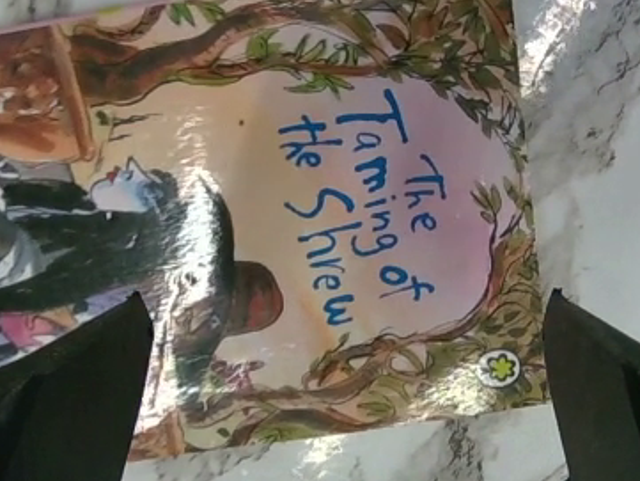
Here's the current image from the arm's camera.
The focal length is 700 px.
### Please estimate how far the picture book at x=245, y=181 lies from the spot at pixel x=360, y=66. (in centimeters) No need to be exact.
4

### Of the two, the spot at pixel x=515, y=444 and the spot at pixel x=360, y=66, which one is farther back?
spot at pixel x=515, y=444

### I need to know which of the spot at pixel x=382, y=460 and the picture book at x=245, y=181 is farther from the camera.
spot at pixel x=382, y=460

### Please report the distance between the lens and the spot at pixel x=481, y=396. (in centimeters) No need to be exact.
20

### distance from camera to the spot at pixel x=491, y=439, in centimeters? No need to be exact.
22

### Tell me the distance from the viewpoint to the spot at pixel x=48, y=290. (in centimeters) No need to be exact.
21

